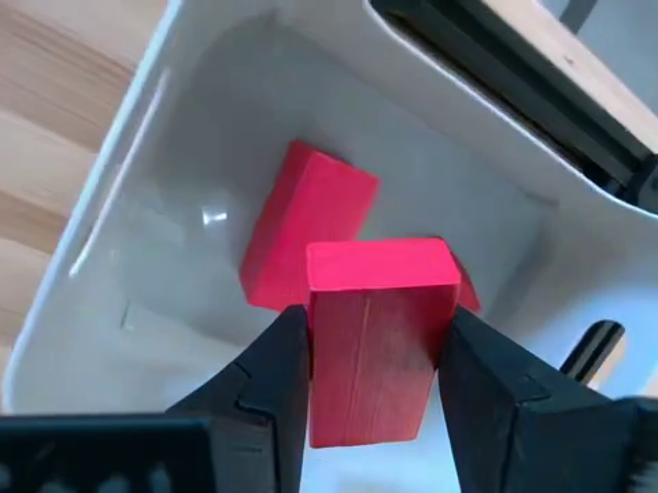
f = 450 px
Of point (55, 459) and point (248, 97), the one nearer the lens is point (55, 459).
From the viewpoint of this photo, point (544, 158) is 16 centimetres away.
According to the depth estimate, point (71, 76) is 15 centimetres from the camera.
